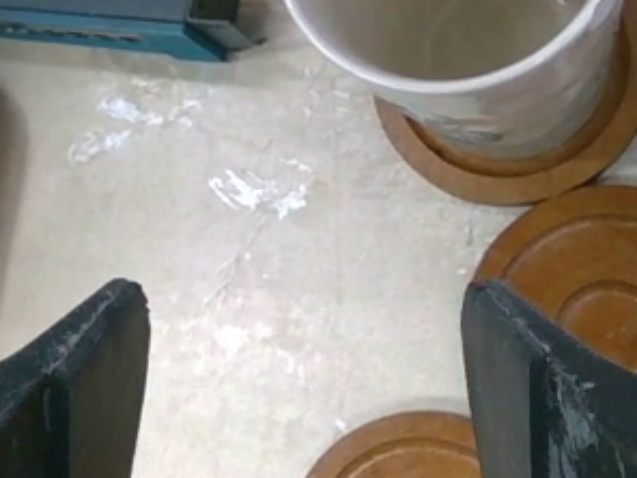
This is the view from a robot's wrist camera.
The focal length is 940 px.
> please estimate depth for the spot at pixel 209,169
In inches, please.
16.2in
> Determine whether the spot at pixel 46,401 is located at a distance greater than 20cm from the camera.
No
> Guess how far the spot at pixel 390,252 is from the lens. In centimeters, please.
38.1cm
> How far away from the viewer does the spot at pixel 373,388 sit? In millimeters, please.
377mm
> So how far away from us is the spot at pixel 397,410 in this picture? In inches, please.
14.7in
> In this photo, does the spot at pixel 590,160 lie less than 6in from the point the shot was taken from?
No
